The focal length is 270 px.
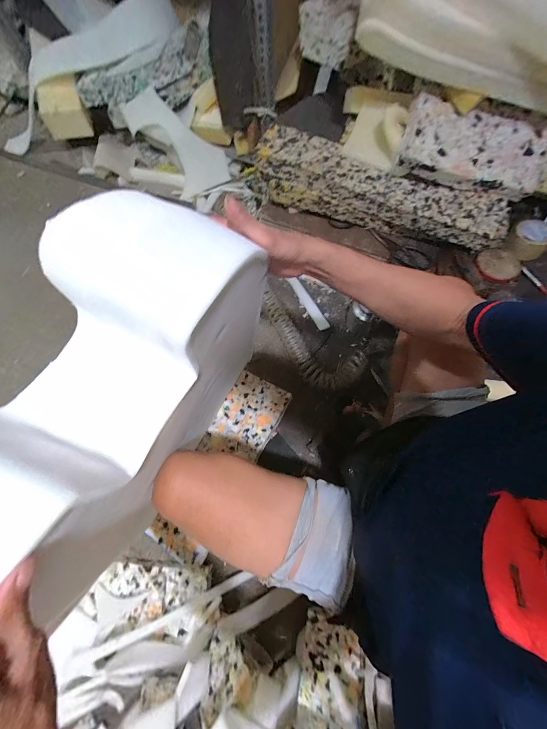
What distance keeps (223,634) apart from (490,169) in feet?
3.988

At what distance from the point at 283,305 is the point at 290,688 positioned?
34.75 inches

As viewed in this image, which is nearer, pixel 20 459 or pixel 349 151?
pixel 20 459

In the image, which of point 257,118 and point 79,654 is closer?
point 79,654

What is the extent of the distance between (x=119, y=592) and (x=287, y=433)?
1.708 ft

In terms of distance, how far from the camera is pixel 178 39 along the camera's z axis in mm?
871

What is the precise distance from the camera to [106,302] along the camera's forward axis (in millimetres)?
305

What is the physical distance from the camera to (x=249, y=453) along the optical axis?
705 millimetres

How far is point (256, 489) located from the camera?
1.349 feet

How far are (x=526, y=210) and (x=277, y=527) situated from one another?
3.569ft

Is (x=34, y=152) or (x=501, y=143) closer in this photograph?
(x=501, y=143)

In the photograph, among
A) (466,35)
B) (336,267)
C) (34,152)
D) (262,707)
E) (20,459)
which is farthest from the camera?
(34,152)

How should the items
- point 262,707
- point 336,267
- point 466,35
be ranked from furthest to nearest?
point 466,35
point 262,707
point 336,267

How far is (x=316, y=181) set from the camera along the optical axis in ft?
2.396

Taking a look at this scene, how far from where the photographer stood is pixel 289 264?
1.145 feet

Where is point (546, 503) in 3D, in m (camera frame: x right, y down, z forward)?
(0.189, 0.096, 0.188)

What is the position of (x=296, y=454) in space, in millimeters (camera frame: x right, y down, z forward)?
(63, 244, 739)

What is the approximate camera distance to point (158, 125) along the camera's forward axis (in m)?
1.019

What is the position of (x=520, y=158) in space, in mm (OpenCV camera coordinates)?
(596, -496, 654)

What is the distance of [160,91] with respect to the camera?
1008 mm

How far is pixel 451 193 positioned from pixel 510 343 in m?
0.584

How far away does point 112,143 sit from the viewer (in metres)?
1.183

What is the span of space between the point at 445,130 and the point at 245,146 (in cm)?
69.2
